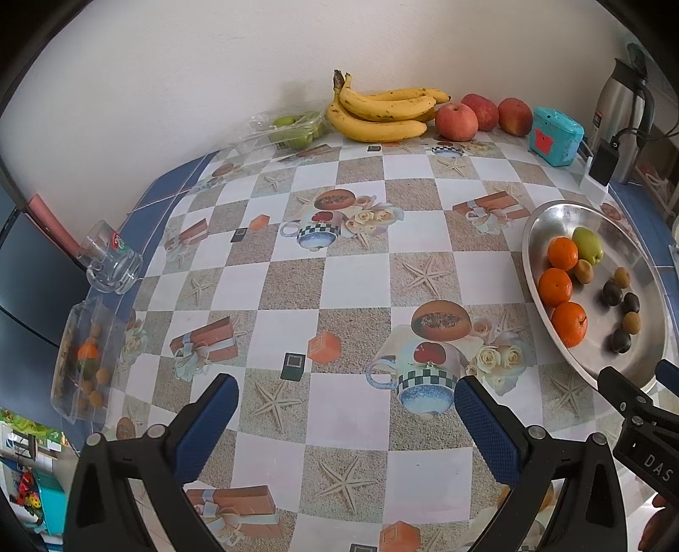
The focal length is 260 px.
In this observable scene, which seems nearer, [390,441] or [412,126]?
[390,441]

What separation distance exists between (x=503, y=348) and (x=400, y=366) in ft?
0.300

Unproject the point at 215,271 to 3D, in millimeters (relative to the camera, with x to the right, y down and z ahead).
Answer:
(-161, -35, 298)

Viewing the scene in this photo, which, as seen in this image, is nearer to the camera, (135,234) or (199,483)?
(199,483)

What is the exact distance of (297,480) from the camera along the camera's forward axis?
0.557ft

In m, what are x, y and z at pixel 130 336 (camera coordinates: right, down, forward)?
(-0.306, 0.054, 0.280)

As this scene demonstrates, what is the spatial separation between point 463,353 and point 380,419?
3.37 inches

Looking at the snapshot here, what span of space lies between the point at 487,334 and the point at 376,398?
10.9 centimetres

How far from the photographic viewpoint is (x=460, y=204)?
0.274m

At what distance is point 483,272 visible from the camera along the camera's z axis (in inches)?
8.95

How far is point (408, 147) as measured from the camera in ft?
1.128

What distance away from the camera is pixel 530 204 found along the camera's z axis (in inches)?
9.99

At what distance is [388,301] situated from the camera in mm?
234

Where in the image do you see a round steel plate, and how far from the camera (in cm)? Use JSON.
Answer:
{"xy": [551, 212], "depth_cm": 21.2}

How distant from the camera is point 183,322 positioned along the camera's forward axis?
0.269m

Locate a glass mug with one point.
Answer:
[112, 259]

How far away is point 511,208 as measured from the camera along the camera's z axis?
257mm

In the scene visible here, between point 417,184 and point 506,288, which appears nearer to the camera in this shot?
point 506,288

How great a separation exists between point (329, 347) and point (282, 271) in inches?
4.04
